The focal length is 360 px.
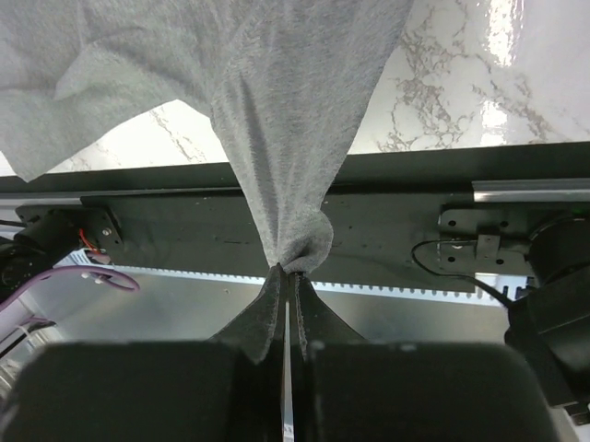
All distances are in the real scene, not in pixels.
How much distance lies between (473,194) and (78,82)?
0.398m

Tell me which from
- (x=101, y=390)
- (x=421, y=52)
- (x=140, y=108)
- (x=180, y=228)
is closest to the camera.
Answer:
(x=101, y=390)

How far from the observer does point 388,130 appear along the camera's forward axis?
30.0cm

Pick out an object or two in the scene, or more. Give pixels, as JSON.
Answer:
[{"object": "grey shirt", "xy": [277, 92]}]

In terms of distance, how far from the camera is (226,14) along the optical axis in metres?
0.283

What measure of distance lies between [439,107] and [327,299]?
0.830 ft

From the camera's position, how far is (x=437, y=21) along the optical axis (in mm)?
246

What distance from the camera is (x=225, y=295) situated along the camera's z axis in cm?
50.4

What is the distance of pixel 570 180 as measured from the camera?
28.0 centimetres

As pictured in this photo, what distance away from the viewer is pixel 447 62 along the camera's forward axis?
25.7cm

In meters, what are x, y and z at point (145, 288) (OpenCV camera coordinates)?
(-0.235, 0.106, 0.568)

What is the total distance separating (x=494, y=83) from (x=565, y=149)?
0.249ft

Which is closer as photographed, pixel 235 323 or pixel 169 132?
pixel 235 323

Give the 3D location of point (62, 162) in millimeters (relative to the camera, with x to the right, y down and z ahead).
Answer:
(-303, -78, 467)

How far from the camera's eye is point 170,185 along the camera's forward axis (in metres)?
0.428

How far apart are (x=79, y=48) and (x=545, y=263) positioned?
45.7cm

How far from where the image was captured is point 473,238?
0.322 m

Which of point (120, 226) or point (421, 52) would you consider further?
point (120, 226)
